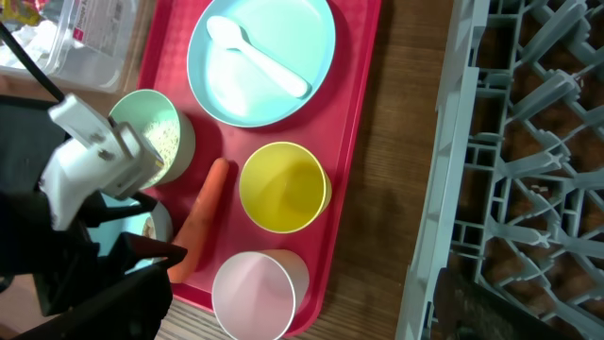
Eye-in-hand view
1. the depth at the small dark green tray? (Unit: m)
The camera can't see the small dark green tray from here.
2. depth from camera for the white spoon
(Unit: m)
Approximately 0.357 m.
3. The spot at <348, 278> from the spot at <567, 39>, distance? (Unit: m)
Approximately 0.297 m.
